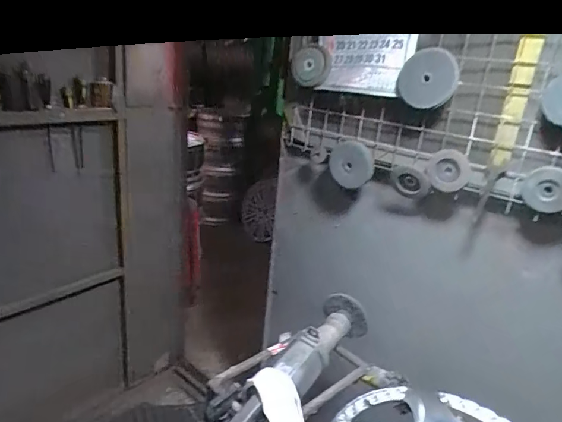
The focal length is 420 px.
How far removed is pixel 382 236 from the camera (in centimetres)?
123.1

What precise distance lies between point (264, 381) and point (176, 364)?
102.6 cm

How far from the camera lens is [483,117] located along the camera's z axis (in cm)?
89.1

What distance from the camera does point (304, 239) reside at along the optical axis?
4.317 ft

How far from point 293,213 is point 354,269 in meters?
0.280

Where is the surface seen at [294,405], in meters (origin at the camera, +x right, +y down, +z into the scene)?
(0.026, 0.373, 0.817)

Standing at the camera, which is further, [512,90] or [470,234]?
[470,234]

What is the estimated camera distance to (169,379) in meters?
1.703

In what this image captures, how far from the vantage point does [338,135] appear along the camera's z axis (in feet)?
3.695

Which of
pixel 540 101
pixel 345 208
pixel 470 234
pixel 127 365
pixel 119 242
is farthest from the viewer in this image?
pixel 127 365

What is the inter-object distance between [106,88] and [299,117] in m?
0.551

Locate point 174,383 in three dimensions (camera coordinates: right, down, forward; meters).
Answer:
(-0.424, 0.690, 1.696)

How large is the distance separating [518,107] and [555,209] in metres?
0.213

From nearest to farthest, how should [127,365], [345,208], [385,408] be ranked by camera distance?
1. [385,408]
2. [345,208]
3. [127,365]

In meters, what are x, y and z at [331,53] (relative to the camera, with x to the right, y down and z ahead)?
(0.127, -0.393, 1.062)

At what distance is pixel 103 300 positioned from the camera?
1570 mm

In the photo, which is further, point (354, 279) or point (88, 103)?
point (354, 279)

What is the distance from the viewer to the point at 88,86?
126.5cm

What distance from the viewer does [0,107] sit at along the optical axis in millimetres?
1121

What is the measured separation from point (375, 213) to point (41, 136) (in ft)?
3.171

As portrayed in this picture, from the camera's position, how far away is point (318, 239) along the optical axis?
1308 mm

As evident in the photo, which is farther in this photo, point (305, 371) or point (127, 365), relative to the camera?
point (127, 365)

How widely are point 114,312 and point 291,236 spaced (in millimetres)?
791
